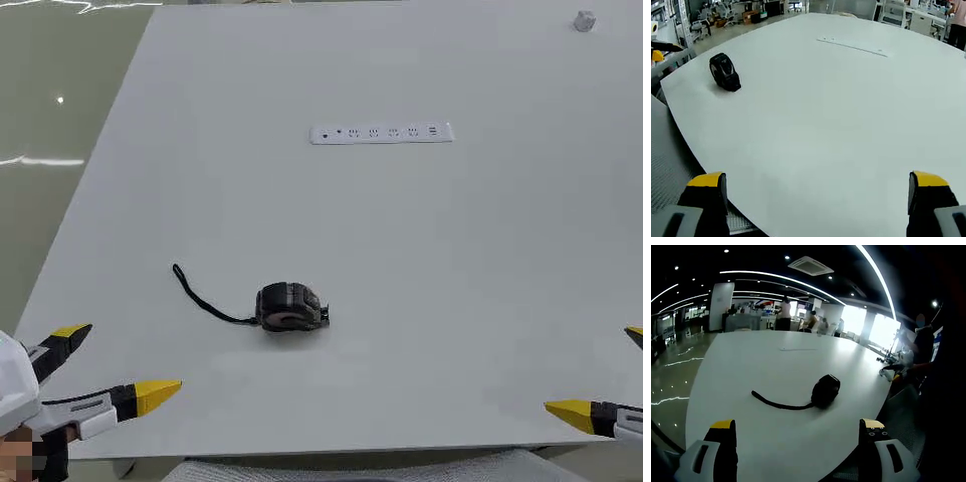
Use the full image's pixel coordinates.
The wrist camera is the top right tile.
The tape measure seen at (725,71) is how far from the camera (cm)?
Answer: 35.3
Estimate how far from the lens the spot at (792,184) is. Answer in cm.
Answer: 22.4
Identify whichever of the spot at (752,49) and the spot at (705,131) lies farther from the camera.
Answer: spot at (752,49)
